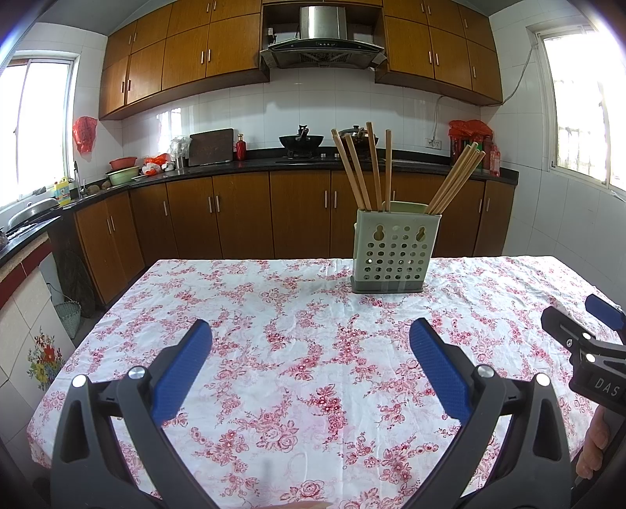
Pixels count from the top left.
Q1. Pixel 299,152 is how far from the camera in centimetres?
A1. Depth: 145.1 centimetres.

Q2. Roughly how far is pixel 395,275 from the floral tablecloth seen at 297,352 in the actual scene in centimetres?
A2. It comes to 19.2 centimetres.

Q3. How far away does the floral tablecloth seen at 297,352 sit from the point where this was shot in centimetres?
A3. It's roughly 26.0 centimetres from the lens.

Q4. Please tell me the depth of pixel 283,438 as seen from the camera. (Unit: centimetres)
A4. About 16.2 centimetres from the camera.

